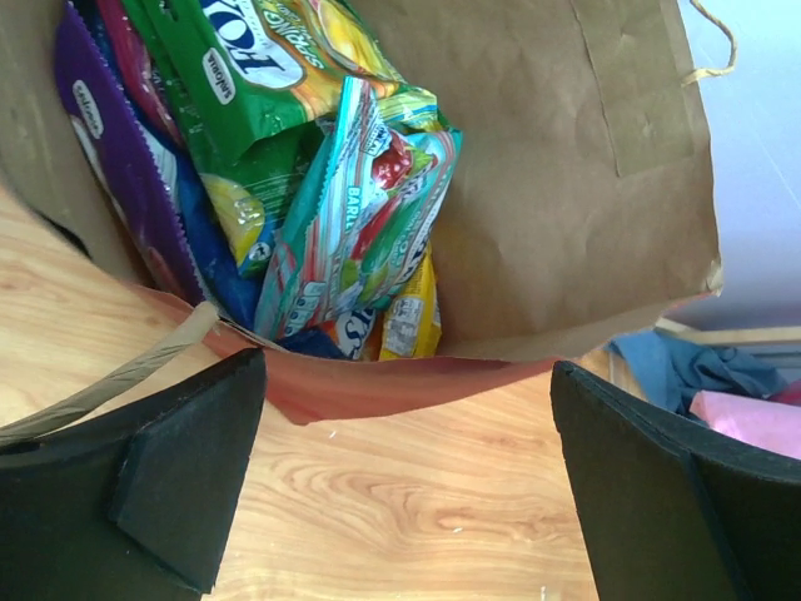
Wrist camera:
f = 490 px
From the camera's view, is the claim 'the purple packet at (109, 134) is not right of the yellow packet at (413, 326)' mistaken?

no

If a tool sweeps the yellow packet at (413, 326) rightward in the camera image, does the yellow packet at (413, 326) get closer to the purple packet at (109, 134)?

no

If this photo were turned upside down, which would then appear higher in it: the purple packet at (109, 134) or the yellow packet at (413, 326)?

the yellow packet

